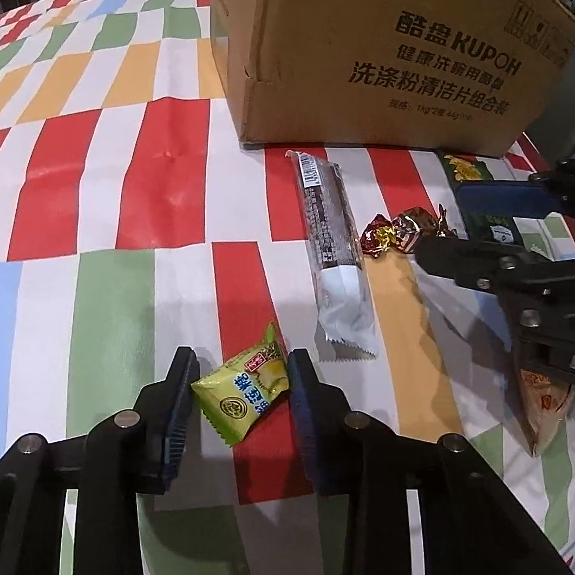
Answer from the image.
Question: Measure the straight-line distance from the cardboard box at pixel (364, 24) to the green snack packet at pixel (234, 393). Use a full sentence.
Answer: The distance of the cardboard box at pixel (364, 24) from the green snack packet at pixel (234, 393) is about 6 inches.

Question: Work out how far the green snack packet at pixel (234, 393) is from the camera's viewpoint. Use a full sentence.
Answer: The distance between the lens and the green snack packet at pixel (234, 393) is 4 inches.

